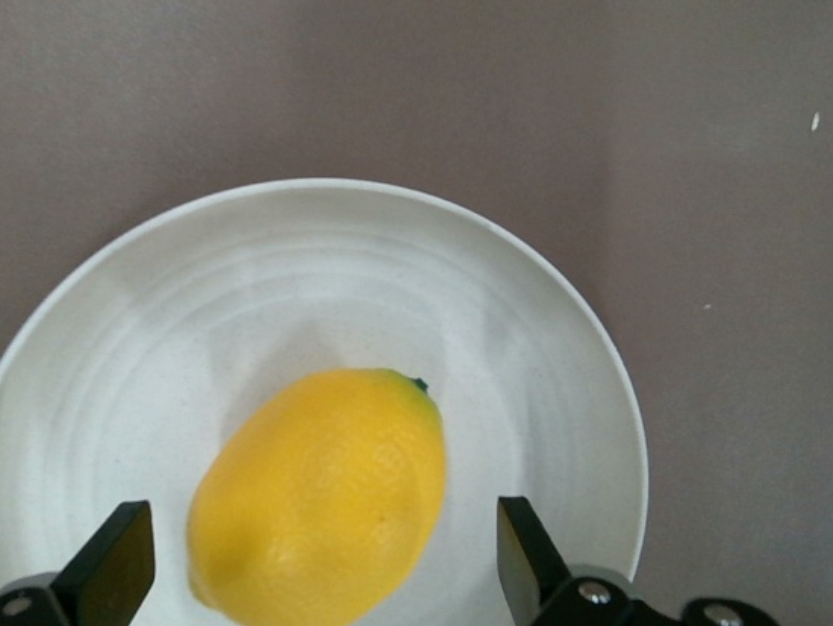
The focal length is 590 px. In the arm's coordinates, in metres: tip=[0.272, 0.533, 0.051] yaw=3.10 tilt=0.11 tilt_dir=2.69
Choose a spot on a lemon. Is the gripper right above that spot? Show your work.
Lemon: at (315, 511)
Spot straight below the gripper: (325, 508)
Error right in the image ≈ -0.003 m
Error up in the image ≈ 0.006 m
Image right, in the arm's axes = (cos(yaw), sin(yaw)) = (cos(3.10), sin(3.10)) = (-0.999, 0.042)
Image up, in the arm's axes = (-sin(yaw), cos(yaw)) = (-0.042, -0.999)
Move = error right * image right + error up * image up = -0.003 * (-0.999, 0.042) + 0.006 * (-0.042, -0.999) = (0.003, -0.006) m
New position = tip + move = (0.272, 0.533) + (0.003, -0.006) = (0.275, 0.527) m
Distance to move = sqrt(0.003^2 + (-0.006)^2) = 0.007 m
Lined up (within 0.02 m)? 0.007 < 0.02, so yes
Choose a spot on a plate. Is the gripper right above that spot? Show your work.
Plate: at (258, 285)
Spot straight below the gripper: (325, 508)
Error right in the image ≈ -0.018 m
Error up in the image ≈ 0.058 m
Image right, in the arm's axes = (cos(yaw), sin(yaw)) = (cos(3.10), sin(3.10)) = (-0.999, 0.042)
Image up, in the arm's axes = (-sin(yaw), cos(yaw)) = (-0.042, -0.999)
Move = error right * image right + error up * image up = -0.018 * (-0.999, 0.042) + 0.058 * (-0.042, -0.999) = (0.016, -0.059) m
New position = tip + move = (0.272, 0.533) + (0.016, -0.059) = (0.288, 0.474) m
Distance to move = sqrt(0.016^2 + (-0.059)^2) = 0.061 m
Lined up (within 0.02 m)? 0.061 >= 0.02, so no
